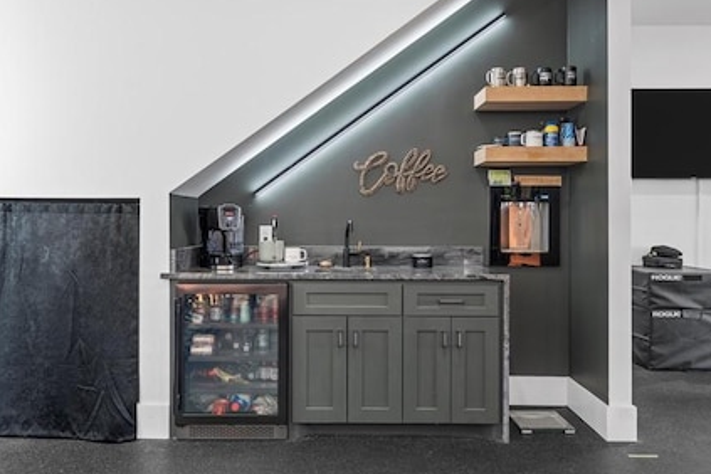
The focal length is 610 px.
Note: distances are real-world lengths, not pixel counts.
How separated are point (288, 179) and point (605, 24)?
2.23m

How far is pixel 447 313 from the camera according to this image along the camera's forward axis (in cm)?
361

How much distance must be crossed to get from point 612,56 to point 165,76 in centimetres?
264

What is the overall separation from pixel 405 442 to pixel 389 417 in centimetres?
17

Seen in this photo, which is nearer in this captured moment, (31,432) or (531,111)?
(31,432)

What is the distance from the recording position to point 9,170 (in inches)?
143

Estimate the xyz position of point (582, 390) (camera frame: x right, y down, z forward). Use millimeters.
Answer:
(1469, 996, 4026)

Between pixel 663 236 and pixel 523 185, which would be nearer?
pixel 523 185

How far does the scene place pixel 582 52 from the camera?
3996 millimetres

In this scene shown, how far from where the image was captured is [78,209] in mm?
3621

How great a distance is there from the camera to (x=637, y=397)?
14.8 ft

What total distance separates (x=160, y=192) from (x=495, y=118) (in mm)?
2311

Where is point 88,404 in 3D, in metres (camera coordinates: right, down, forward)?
(-1.57, 0.98, 3.60)

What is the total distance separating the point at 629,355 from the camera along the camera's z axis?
365 centimetres

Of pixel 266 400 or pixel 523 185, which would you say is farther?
pixel 523 185

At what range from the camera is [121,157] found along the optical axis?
3656mm

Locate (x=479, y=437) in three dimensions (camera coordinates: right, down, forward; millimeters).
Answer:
(730, 1179, 3647)

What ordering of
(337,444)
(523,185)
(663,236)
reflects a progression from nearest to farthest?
(337,444) < (523,185) < (663,236)

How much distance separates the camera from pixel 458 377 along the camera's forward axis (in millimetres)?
3605

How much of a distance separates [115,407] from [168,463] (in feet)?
1.82

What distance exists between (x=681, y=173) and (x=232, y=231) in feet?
14.2

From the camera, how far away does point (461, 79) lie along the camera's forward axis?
169 inches

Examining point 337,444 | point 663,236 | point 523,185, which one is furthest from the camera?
point 663,236
